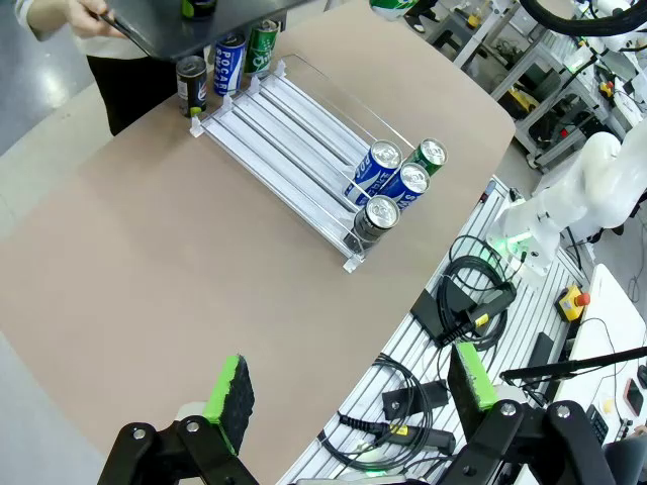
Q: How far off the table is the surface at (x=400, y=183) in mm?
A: 133
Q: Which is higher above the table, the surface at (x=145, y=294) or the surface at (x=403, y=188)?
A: surface at (x=403, y=188)
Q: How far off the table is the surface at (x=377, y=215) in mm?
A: 124
